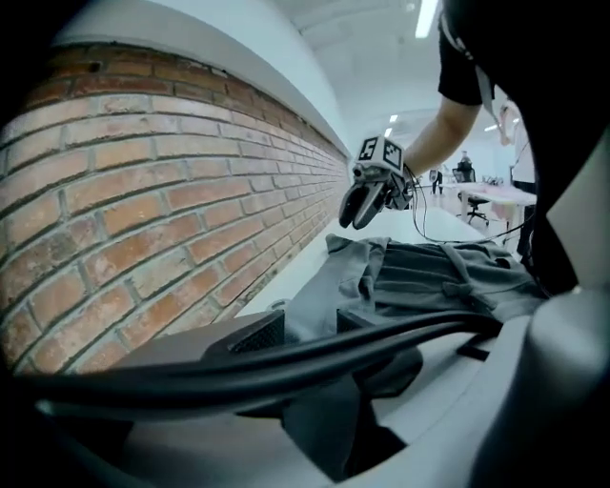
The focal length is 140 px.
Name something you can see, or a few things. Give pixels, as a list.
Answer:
- cloth (319, 285)

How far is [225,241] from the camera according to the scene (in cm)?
32.0

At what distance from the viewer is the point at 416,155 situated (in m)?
0.240

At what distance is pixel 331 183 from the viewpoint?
49.00 inches

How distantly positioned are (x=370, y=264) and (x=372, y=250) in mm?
61

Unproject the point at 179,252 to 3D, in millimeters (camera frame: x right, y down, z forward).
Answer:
(-246, 19, 221)

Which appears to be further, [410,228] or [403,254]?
[410,228]

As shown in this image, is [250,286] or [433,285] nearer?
[433,285]

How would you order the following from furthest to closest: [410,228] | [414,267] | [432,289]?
1. [410,228]
2. [414,267]
3. [432,289]

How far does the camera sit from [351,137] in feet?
7.626

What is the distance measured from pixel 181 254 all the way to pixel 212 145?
10.91 inches

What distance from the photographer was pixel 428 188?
11.400ft

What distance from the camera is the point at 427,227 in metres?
0.442

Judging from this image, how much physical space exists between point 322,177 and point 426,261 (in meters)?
0.963

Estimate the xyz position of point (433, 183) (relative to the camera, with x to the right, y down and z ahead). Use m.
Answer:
(3.701, -1.751, 3.289)

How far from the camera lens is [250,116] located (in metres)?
0.395

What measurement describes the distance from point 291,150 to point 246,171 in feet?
1.206

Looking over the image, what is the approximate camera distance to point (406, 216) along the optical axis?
593mm
